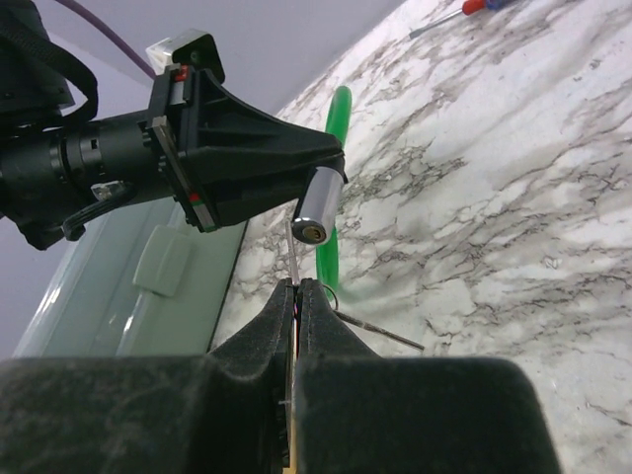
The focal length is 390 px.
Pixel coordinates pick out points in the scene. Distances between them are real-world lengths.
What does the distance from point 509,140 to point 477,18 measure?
0.18 metres

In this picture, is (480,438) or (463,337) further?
(463,337)

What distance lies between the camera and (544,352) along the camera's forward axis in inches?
8.30

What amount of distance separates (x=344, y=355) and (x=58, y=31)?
89.8cm

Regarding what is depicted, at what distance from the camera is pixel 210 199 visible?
22.8cm

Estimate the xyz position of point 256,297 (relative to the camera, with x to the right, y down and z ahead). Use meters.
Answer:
(-0.083, 0.077, 0.512)

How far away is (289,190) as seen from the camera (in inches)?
9.08

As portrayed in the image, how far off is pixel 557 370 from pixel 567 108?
0.18 m

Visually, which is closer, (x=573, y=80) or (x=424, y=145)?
(x=573, y=80)

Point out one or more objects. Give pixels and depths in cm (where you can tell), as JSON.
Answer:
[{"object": "key", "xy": [292, 256]}, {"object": "cylinder", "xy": [317, 205], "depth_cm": 19.9}]

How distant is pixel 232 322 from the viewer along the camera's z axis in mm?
536

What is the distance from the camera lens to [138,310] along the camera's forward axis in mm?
495

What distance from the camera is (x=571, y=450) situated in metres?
0.18

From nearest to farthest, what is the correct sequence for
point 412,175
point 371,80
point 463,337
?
point 463,337
point 412,175
point 371,80

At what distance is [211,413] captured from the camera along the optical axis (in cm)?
4.1

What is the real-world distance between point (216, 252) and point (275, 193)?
0.39 m

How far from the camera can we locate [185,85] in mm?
240

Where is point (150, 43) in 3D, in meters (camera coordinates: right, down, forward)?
(-0.311, -0.361, 0.706)
